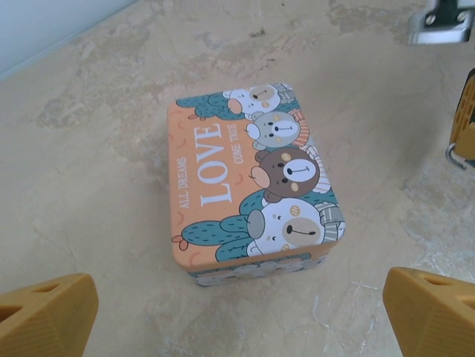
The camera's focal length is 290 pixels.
Report fingertip-to-box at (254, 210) range.
131 mm
